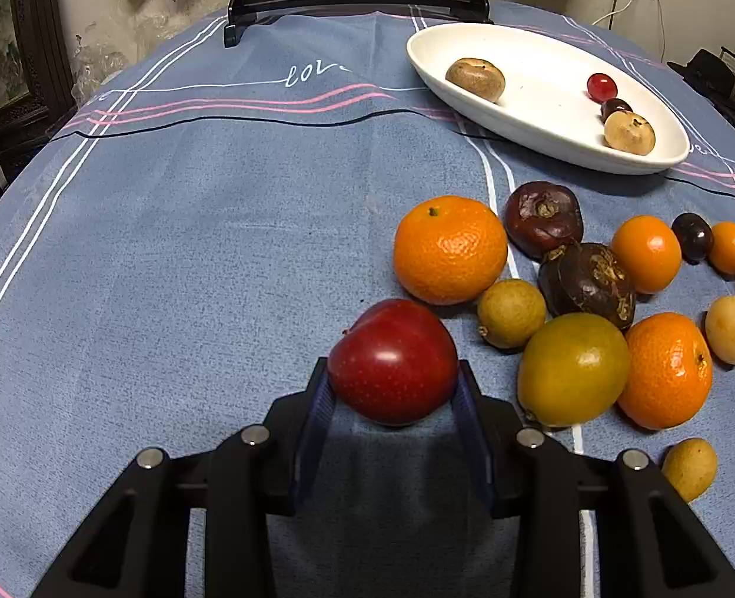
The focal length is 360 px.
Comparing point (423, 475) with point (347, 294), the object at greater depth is point (347, 294).
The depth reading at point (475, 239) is 4.8 inches.
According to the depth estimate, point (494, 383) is 5.0 inches from the camera.
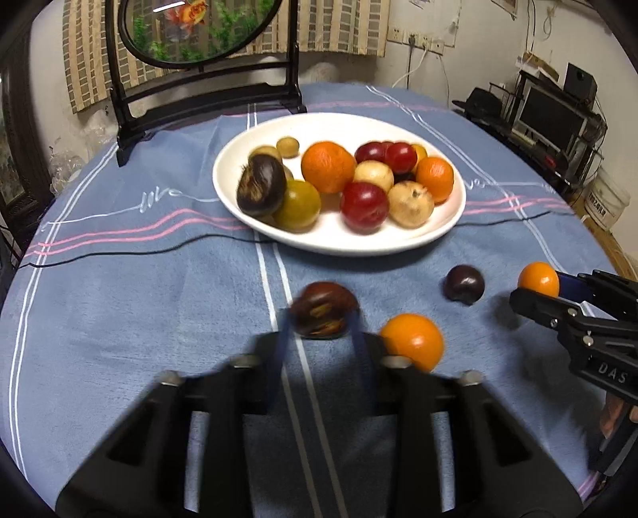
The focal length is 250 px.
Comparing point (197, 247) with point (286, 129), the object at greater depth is point (286, 129).
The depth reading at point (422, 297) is 6.6 inches.
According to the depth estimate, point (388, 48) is 32.2 inches from the camera.
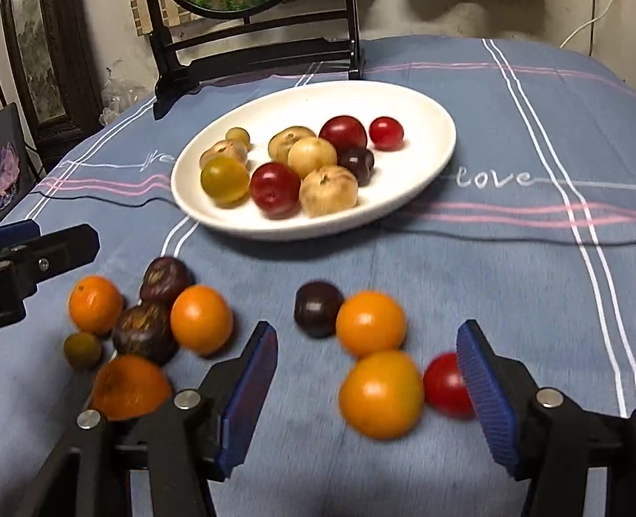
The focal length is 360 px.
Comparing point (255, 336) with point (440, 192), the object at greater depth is point (440, 192).
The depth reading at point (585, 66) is 15.9 inches.
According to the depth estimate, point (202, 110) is 19.2 inches from the camera.
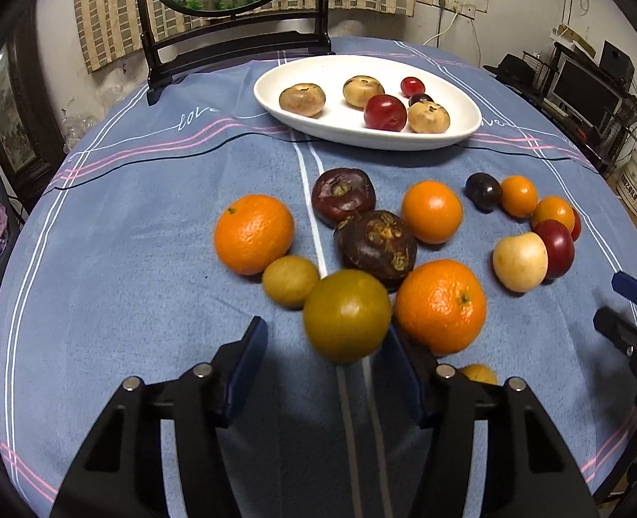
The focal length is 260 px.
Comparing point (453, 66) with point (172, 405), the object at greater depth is point (453, 66).
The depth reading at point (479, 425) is 3.6 inches.
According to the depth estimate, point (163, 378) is 4.3 inches from the camera.
